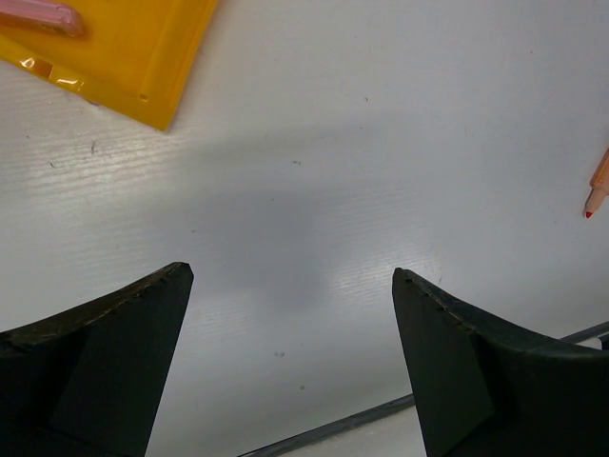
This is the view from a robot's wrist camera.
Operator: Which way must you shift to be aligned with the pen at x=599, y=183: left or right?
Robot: right
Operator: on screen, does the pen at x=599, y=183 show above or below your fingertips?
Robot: above
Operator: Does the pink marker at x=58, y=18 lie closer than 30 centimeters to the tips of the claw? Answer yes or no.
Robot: yes
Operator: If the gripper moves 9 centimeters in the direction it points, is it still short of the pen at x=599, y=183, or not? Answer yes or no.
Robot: yes
